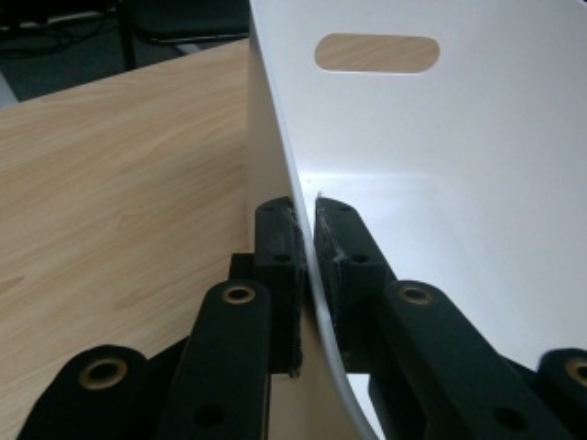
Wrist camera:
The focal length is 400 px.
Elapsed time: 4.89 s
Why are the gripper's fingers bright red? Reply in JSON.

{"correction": "The gripper's fingers are black, not bright red."}

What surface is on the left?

A light wood-grain tabletop

Tell me which of the surface at (200, 54) and the surface at (279, 79) is more distant from the lens.

surface at (200, 54)

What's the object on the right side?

A white plastic bin

Compare the depth of the surface at (114, 316) and the surface at (446, 77); which is closer to the camera?

surface at (114, 316)

From where this photo was taken, how far away is the white bin at (499, 184), in centimetres? Leave out the unit.

27.5

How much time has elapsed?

4.89 seconds have elapsed.

